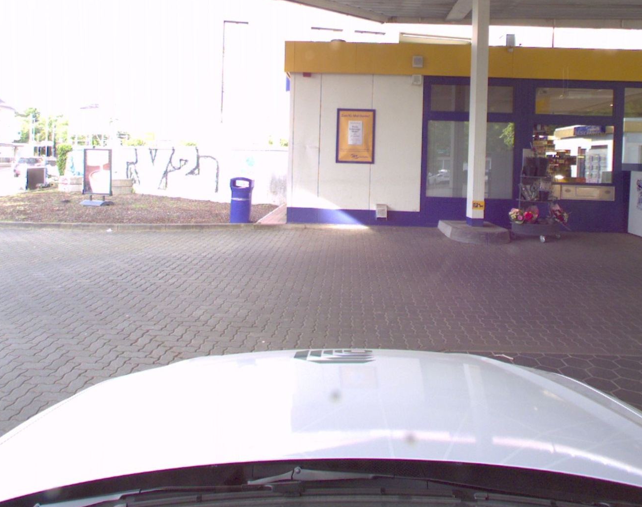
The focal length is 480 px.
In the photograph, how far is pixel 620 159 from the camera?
29.4 feet

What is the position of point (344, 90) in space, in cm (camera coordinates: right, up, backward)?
(46, 310, -894)

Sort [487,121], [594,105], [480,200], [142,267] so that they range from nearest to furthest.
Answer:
[142,267]
[480,200]
[487,121]
[594,105]

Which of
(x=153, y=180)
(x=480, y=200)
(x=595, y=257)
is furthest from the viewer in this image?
(x=153, y=180)

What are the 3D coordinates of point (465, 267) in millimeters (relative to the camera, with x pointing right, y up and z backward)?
(1940, -166, -6527)

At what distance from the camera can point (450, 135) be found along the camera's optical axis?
9.13 meters

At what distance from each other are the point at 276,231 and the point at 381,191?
2164 mm

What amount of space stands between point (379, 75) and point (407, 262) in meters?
4.09

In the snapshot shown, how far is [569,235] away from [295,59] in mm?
6035

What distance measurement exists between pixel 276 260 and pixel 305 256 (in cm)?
47

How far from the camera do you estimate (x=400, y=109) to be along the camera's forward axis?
897 cm

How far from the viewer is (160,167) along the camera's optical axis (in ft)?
57.6

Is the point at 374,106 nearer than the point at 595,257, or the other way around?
the point at 595,257

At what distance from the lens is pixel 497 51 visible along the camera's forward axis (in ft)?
28.2

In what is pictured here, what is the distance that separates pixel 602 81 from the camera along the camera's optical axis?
8680 millimetres

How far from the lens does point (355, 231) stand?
8.92 meters

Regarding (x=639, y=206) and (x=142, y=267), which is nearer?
(x=142, y=267)

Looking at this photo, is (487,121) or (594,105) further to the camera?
(594,105)

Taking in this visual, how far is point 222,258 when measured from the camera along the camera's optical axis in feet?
23.3

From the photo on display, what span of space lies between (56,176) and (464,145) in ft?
68.6

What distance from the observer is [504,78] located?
8773mm

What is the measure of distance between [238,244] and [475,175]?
424 centimetres

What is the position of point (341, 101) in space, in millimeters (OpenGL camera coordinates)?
(415, 2918, -9001)
